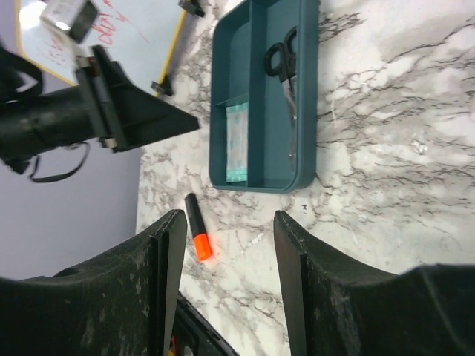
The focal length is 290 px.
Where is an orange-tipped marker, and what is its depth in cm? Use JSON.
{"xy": [197, 224], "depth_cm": 43.6}
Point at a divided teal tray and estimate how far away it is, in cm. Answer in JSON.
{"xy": [257, 24], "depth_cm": 32.6}
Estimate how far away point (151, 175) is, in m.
0.636
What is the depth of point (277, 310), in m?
0.315
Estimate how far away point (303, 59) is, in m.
0.257
